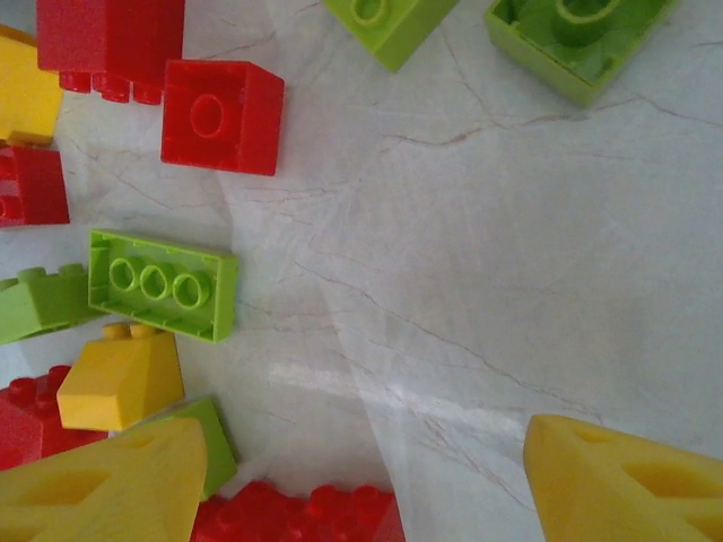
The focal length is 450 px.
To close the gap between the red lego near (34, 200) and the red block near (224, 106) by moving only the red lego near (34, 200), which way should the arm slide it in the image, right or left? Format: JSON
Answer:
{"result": "right"}
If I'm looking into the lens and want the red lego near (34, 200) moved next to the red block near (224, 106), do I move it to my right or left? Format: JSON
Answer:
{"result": "left"}
